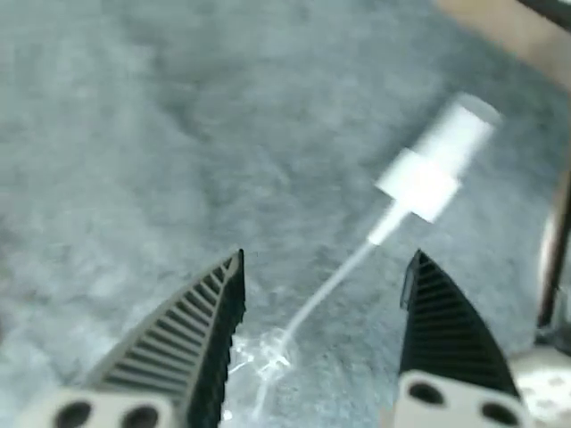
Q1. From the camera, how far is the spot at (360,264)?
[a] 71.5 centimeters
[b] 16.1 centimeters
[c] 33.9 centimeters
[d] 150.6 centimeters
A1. [b]

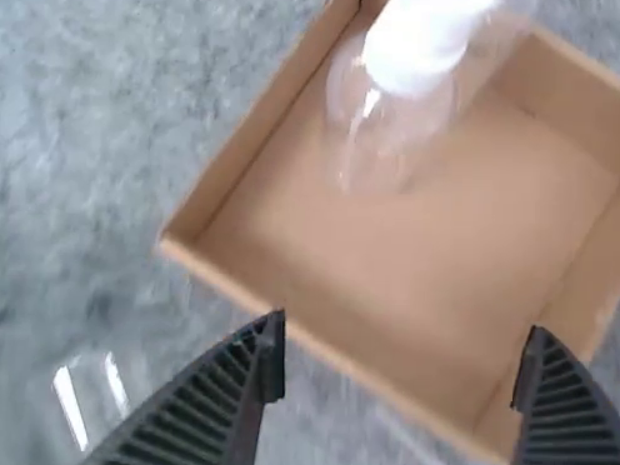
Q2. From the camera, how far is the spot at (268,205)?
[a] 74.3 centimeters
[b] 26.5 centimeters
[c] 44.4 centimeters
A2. [b]

